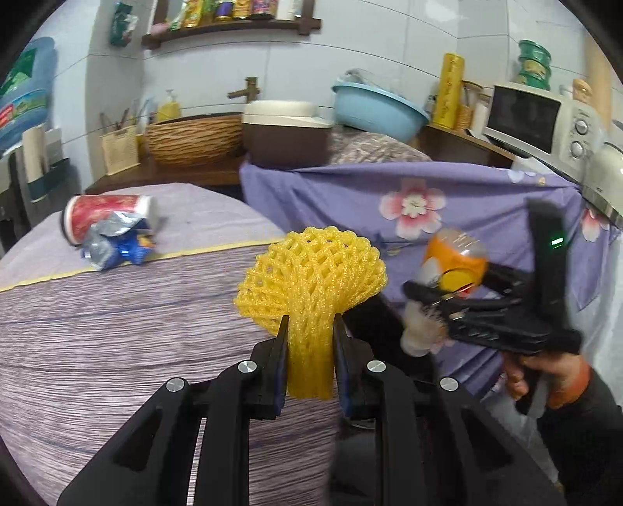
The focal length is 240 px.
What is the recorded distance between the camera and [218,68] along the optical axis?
0.693 metres

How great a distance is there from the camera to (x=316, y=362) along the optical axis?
0.103 m

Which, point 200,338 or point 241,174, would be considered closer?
point 200,338

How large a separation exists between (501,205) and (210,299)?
593 mm

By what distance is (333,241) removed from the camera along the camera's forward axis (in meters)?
0.141

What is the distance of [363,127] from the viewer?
0.645 m

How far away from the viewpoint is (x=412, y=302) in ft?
0.604

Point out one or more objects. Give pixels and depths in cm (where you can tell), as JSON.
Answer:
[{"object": "purple flowered cloth", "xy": [428, 202], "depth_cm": 51.4}, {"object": "brown pot", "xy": [288, 132], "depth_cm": 50.6}, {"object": "red can", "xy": [104, 215]}, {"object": "blue-silver snack bag", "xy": [117, 243], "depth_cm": 23.4}, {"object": "purple striped cloth", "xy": [117, 331], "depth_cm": 17.8}, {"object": "microwave", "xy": [541, 116]}]

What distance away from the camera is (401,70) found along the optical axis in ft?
2.538

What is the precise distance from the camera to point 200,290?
245 millimetres

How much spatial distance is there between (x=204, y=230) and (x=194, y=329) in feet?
0.605

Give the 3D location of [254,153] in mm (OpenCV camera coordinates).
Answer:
(-152, -280, 563)

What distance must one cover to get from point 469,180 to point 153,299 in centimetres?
59.5

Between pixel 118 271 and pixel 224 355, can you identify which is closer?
pixel 224 355

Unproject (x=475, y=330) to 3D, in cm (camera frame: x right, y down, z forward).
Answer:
(11.2, 4.8, 13.2)

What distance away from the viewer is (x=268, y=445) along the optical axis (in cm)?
13.2

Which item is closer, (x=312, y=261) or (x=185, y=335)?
(x=312, y=261)

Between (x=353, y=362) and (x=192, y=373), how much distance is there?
0.156 m
